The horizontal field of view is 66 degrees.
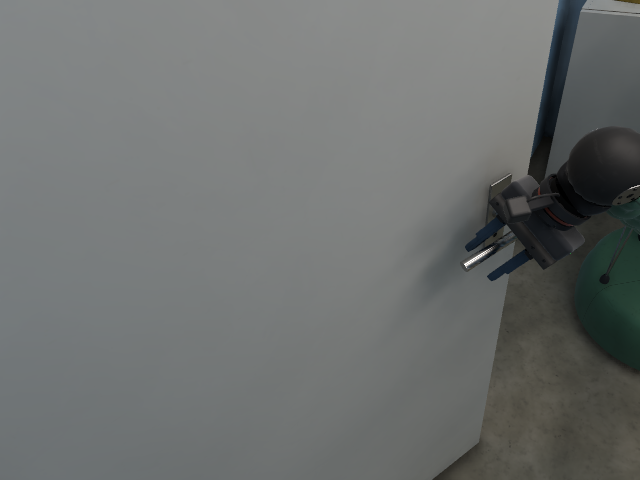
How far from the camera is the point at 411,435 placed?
113.3 cm

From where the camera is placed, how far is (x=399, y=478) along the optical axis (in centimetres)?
126.7

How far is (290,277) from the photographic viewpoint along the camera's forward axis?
0.59m

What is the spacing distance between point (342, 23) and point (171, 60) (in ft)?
0.51

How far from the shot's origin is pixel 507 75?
0.59 meters

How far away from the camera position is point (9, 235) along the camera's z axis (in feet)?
1.24

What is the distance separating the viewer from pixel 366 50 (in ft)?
1.52

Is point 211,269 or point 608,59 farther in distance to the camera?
point 608,59

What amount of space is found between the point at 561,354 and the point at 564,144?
2.722 feet

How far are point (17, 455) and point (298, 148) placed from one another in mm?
428

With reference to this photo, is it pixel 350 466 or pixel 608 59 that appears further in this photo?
pixel 608 59

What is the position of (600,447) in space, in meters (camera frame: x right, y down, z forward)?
(0.818, 0.605, 1.442)

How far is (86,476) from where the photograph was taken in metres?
0.59

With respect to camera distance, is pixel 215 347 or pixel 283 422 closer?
pixel 215 347

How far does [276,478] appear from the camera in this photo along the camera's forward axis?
875 mm

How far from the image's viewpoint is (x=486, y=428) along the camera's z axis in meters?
1.53

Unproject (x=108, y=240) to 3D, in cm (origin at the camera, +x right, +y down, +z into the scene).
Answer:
(-18.3, 0.0, 42.8)

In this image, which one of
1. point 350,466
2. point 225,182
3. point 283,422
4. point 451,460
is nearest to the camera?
point 225,182

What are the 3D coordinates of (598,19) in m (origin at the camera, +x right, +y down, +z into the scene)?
(0.896, -0.710, 1.592)

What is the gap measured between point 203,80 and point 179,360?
1.054 feet

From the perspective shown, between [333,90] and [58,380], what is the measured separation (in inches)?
15.27

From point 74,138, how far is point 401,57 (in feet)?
1.01

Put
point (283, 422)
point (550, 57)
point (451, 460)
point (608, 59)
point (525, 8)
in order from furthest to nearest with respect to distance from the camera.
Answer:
point (550, 57), point (608, 59), point (451, 460), point (283, 422), point (525, 8)
